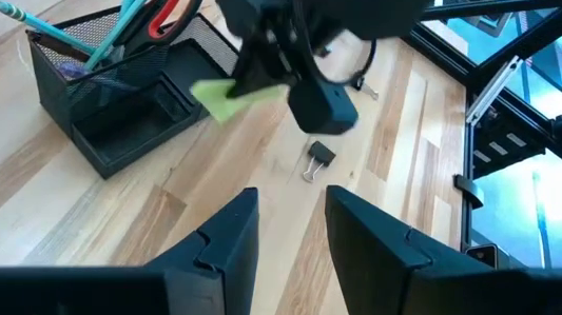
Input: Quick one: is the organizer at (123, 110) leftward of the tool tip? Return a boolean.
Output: True
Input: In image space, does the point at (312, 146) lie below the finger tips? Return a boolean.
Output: False.
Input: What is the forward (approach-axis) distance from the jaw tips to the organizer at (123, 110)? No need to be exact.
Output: 25 cm.
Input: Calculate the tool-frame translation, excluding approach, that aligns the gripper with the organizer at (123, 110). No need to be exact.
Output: Left by 16 cm and down by 3 cm.
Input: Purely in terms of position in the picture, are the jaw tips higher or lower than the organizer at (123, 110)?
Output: Lower.
